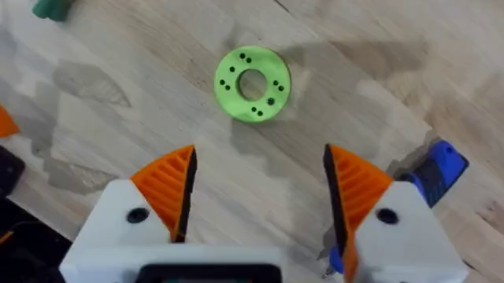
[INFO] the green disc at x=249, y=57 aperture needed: 8.8 cm
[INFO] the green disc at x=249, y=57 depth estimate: 32.6 cm
